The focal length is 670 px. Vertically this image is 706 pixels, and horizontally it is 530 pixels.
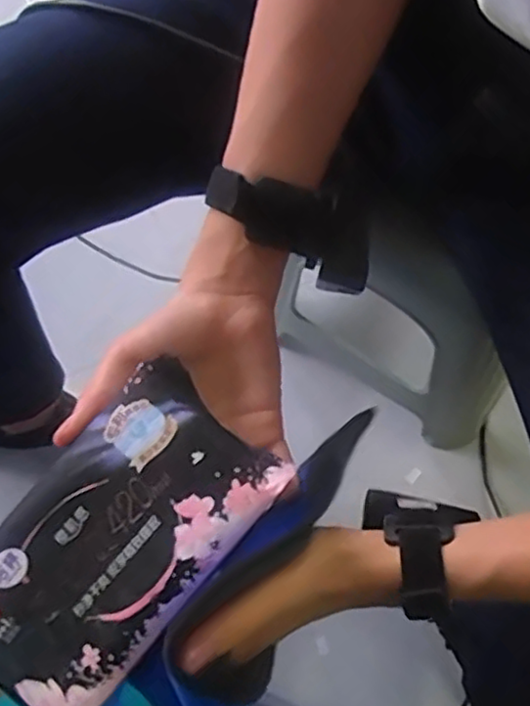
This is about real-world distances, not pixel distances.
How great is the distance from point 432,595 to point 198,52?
353 millimetres

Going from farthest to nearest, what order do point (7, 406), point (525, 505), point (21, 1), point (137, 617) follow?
point (21, 1) > point (525, 505) > point (7, 406) > point (137, 617)

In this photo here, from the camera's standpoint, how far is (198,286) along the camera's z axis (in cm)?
38.3

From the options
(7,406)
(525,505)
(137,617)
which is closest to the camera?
(137,617)

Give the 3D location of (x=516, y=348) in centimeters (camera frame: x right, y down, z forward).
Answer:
(16.2, -0.2, 42.5)

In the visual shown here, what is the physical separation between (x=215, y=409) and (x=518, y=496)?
0.567 metres

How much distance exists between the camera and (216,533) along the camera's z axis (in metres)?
0.317

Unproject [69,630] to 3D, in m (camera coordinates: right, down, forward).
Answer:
(-0.093, 0.132, 0.320)

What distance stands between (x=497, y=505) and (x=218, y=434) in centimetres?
59.4

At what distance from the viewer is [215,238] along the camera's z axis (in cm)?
38.1

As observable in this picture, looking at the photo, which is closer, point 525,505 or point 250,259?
point 250,259

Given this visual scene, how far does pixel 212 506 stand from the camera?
0.318 metres

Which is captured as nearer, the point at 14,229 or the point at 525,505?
the point at 14,229

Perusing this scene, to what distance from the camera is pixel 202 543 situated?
12.44 inches

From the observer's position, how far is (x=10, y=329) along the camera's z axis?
593 millimetres

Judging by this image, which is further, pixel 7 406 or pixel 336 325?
pixel 336 325

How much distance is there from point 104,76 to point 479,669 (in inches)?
23.21

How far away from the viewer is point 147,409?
328 mm

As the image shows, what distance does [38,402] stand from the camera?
74.1cm

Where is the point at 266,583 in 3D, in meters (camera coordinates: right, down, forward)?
(0.001, 0.111, 0.317)

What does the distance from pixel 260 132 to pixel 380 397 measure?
522 millimetres

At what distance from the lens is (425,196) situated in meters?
0.438

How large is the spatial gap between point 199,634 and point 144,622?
34mm
